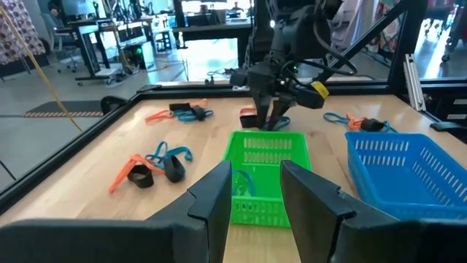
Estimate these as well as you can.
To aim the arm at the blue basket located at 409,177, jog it 24 cm to the right and 12 cm down.
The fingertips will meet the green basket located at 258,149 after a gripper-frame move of 3 cm to the right, 10 cm down and 26 cm forward.
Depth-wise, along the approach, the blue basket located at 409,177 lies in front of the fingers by 20 cm.
